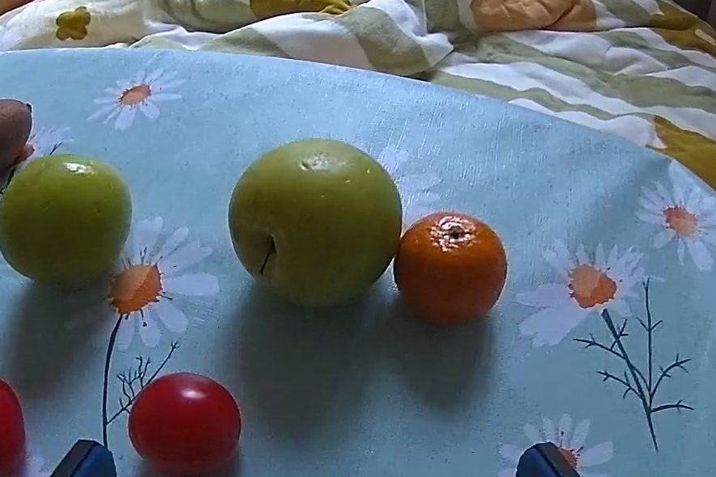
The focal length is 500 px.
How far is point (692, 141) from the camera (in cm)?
37.7
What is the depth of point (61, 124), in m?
0.238
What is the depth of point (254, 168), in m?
0.148
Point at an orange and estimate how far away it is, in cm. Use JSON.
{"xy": [451, 268], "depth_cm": 14.3}
